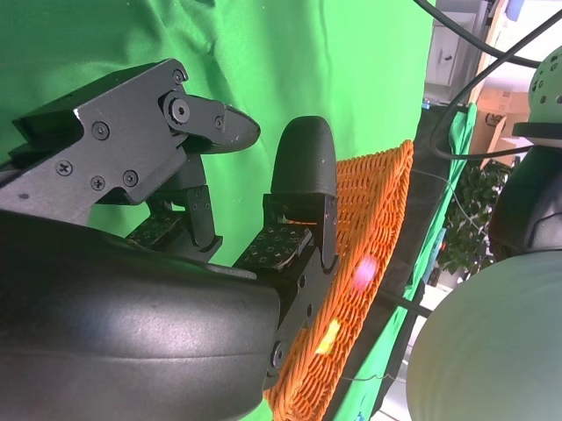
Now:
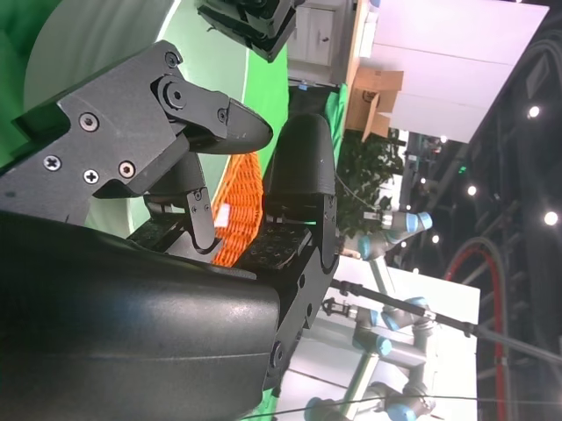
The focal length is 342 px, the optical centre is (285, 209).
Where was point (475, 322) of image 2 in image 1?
out of view
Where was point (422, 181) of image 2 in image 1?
hidden
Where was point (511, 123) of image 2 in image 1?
out of view
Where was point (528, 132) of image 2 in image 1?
out of view
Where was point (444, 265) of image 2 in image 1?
out of view
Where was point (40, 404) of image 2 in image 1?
on the gripper
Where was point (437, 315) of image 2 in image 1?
out of view
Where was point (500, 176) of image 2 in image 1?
out of view
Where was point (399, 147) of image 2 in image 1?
hidden
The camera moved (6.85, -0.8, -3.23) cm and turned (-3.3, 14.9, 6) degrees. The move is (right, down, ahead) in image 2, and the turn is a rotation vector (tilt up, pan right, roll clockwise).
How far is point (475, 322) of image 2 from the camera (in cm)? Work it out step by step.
Match in image 1: out of view, so can't triangulate
Depth ≈ 192.6 cm
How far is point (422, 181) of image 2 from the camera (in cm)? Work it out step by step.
Match in image 1: hidden, so can't triangulate
Depth ≈ 541.2 cm
